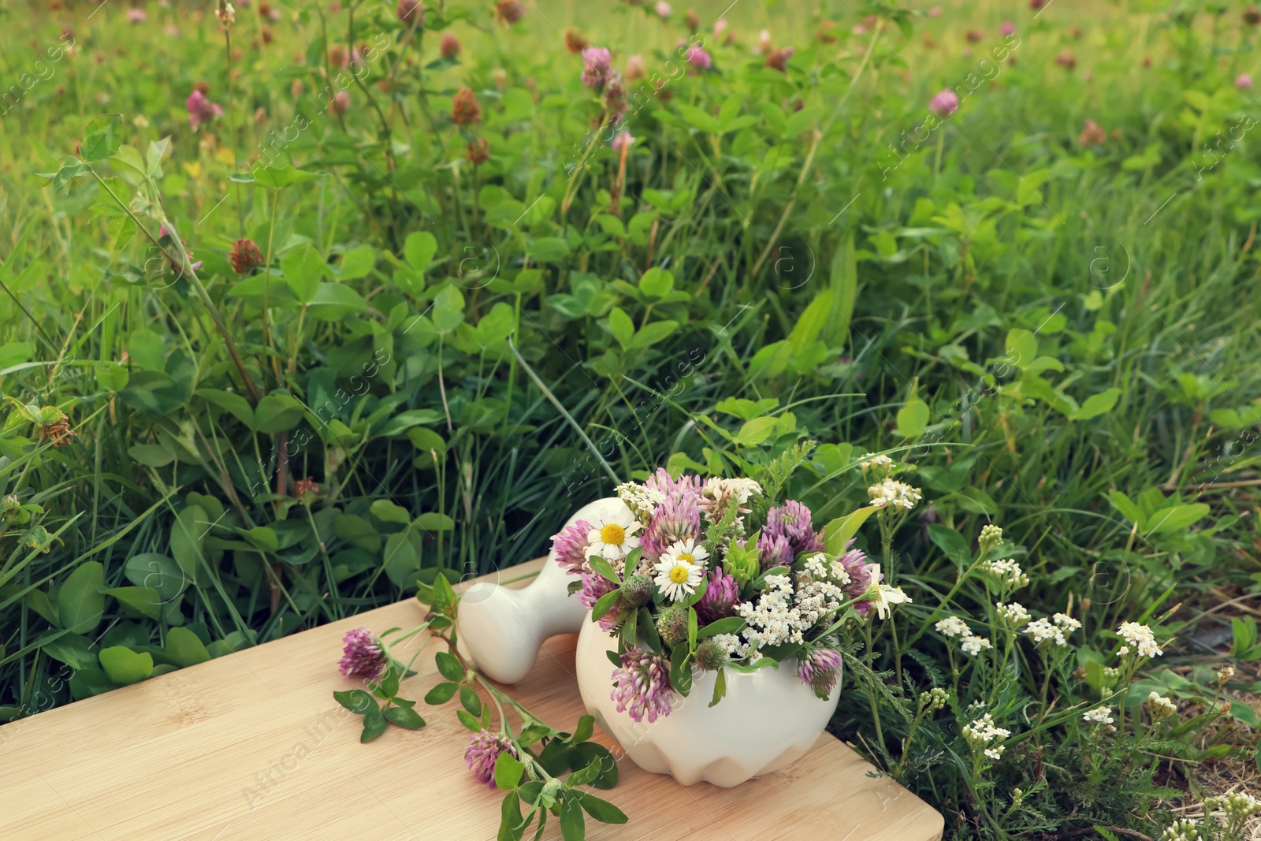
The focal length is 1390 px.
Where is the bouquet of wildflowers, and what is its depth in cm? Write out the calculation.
Location: (722, 586)
Endpoints: (573, 593), (901, 590)
Size in pixels = √((901 - 573)² + (593 - 590)²) = 328 px
True size ≈ 13.9 cm
Depth = focal length × true size / size in pixels = 1390 × 13.9 / 328 = 58.9 cm
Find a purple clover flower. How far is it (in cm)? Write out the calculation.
Location: (859, 576)
Endpoints: (851, 538), (865, 614)
Size in pixels = √((865 - 851)² + (614 - 538)²) = 77 px
True size ≈ 3.3 cm
Depth = focal length × true size / size in pixels = 1390 × 3.3 / 77 = 59.6 cm
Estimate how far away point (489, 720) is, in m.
0.618
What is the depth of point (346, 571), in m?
0.735
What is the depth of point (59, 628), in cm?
67.1
